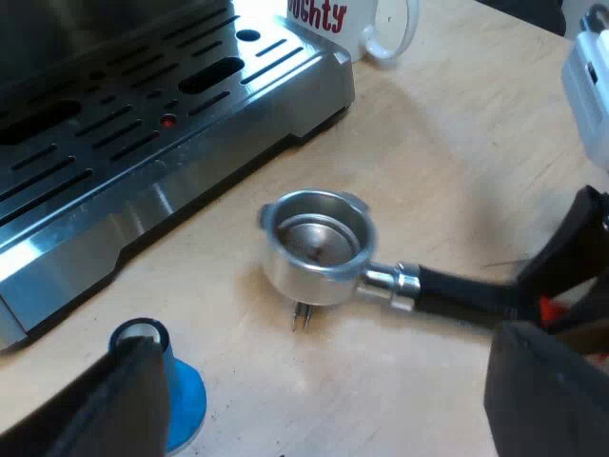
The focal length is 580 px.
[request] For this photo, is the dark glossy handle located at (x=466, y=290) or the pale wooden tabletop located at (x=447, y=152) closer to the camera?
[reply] The dark glossy handle.
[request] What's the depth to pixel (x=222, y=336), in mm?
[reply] Around 331 millimeters.
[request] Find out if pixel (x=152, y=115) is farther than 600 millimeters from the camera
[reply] No.
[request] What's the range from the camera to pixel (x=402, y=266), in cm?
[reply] Around 33.5 centimeters.
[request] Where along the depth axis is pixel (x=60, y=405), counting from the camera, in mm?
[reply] Around 89 millimeters.
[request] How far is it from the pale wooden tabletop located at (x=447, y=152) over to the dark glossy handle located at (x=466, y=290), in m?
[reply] Around 0.164 meters.
